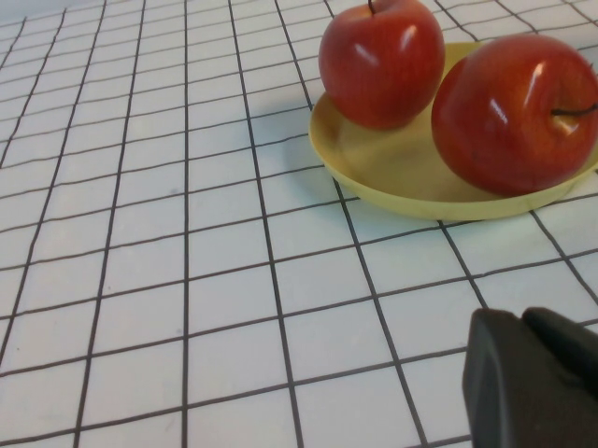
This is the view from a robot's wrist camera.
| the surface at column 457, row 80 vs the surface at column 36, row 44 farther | the surface at column 36, row 44 |
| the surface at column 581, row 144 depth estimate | 268 millimetres |
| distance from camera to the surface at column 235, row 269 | 305 millimetres |
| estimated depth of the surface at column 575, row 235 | 283 millimetres |
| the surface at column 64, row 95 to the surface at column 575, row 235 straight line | 418 millimetres |
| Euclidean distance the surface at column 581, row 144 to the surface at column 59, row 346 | 271 millimetres |
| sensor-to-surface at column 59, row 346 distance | 284 millimetres |
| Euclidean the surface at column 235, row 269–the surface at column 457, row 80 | 151 millimetres |
